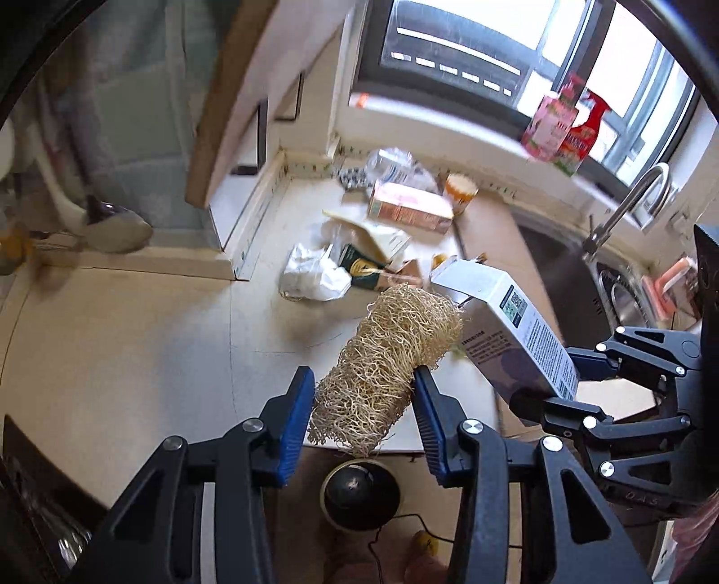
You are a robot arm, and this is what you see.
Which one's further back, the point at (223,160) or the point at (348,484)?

The point at (348,484), I'd say.

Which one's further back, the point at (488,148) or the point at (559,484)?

The point at (488,148), I'd say.

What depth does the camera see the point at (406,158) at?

The point at (406,158) sits about 18.0 inches away.

